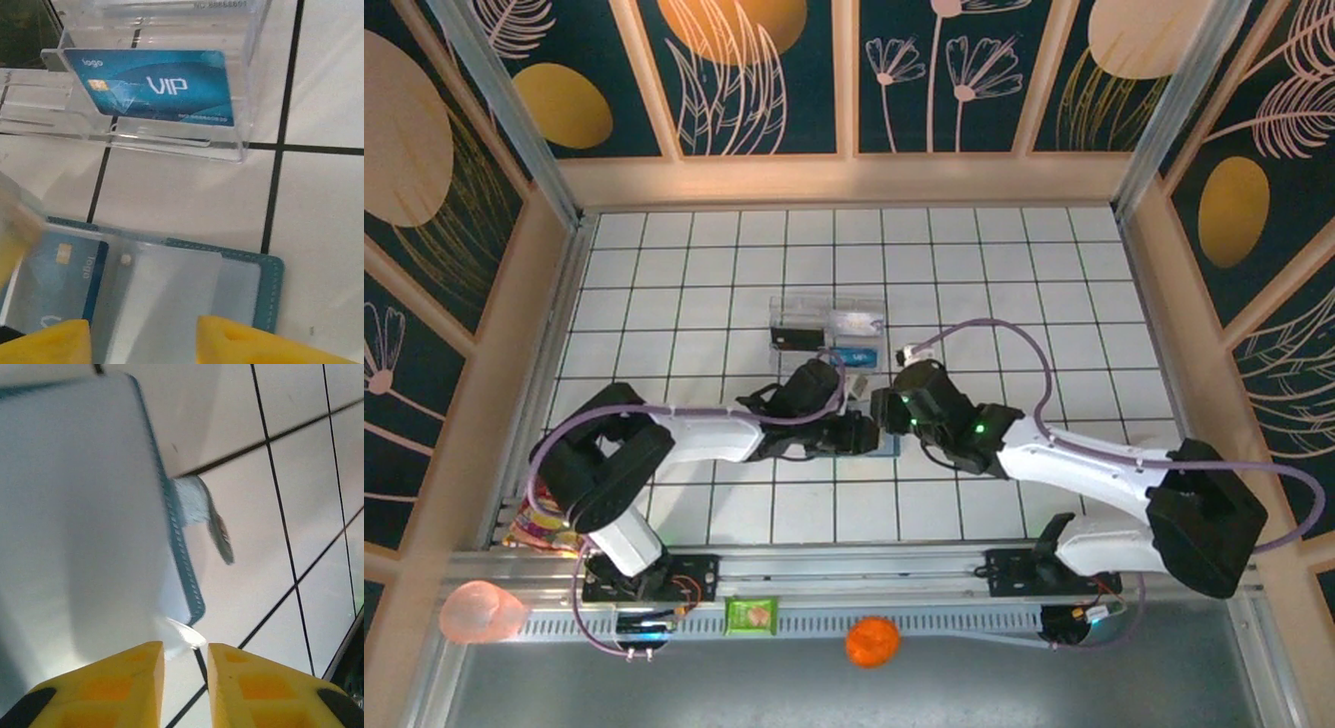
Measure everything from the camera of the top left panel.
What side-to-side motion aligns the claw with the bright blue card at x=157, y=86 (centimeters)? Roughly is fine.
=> 1 centimeter right
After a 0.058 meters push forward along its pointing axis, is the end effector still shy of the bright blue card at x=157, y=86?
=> Yes
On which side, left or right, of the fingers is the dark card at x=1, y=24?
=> Left
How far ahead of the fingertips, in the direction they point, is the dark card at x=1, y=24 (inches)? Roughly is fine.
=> About 7 inches
